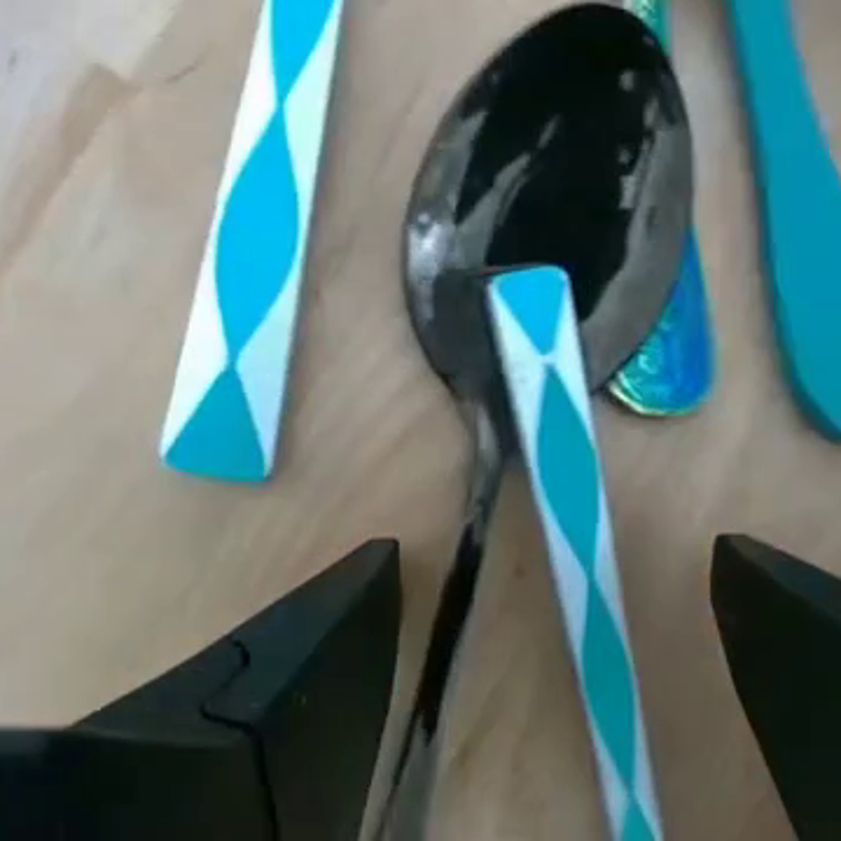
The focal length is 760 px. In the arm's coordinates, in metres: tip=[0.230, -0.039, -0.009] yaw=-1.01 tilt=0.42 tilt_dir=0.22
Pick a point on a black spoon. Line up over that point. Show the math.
Black spoon: pixel (545, 174)
Going straight down, the gripper lands at: (550, 560)
Error right in the picture ~ -0.001 m
Error up in the picture ~ 0.054 m
Picture right, in the arm's axes = (cos(yaw), sin(yaw)) = (cos(-1.01), sin(-1.01)) = (0.532, -0.847)
Picture up, in the arm's axes = (-sin(yaw), cos(yaw)) = (0.847, 0.532)
Move = error right * picture right + error up * picture up = -0.001 * (0.532, -0.847) + 0.054 * (0.847, 0.532) = (0.045, 0.030) m
New position = tip + move = (0.230, -0.039) + (0.045, 0.030) = (0.275, -0.009) m
Length of the move = sqrt(0.045**2 + 0.030**2) = 0.054 m
Already lined up (within 0.02 m)? 0.054 >= 0.02, so no
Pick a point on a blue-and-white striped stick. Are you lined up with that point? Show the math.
Blue-and-white striped stick: pixel (568, 501)
Going straight down, the gripper lands at: (550, 560)
Error right in the picture ~ 0.001 m
Error up in the picture ~ 0.009 m
Picture right, in the arm's axes = (cos(yaw), sin(yaw)) = (cos(-1.01), sin(-1.01)) = (0.532, -0.847)
Picture up, in the arm's axes = (-sin(yaw), cos(yaw)) = (0.847, 0.532)
Move = error right * picture right + error up * picture up = 0.001 * (0.532, -0.847) + 0.009 * (0.847, 0.532) = (0.008, 0.004) m
New position = tip + move = (0.230, -0.039) + (0.008, 0.004) = (0.238, -0.035) m
Length of the move = sqrt(0.008**2 + 0.004**2) = 0.009 m
Lined up (within 0.02 m)? 0.009 < 0.02, so yes
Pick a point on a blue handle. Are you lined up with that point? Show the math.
Blue handle: pixel (814, 234)
Going straight down, the gripper lands at: (550, 560)
Error right in the picture ~ 0.041 m
Error up in the picture ~ 0.049 m
Picture right, in the arm's axes = (cos(yaw), sin(yaw)) = (cos(-1.01), sin(-1.01)) = (0.532, -0.847)
Picture up, in the arm's axes = (-sin(yaw), cos(yaw)) = (0.847, 0.532)
Move = error right * picture right + error up * picture up = 0.041 * (0.532, -0.847) + 0.049 * (0.847, 0.532) = (0.063, -0.009) m
New position = tip + move = (0.230, -0.039) + (0.063, -0.009) = (0.293, -0.048) m
Length of the move = sqrt(0.063**2 + (-0.009)**2) = 0.064 m
Lined up (within 0.02 m)? 0.064 >= 0.02, so no
